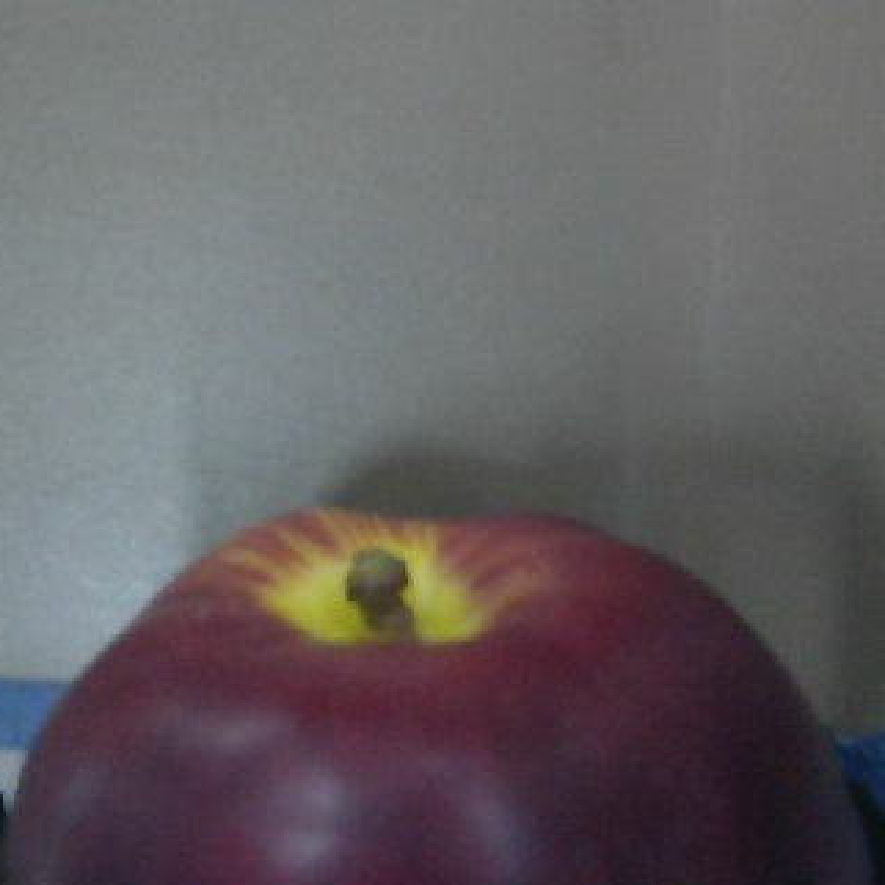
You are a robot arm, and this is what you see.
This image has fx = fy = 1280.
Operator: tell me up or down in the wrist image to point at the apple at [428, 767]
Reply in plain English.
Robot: Looks like up.
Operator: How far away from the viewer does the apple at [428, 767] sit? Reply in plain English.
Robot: Somewhere near 10.9 centimeters.
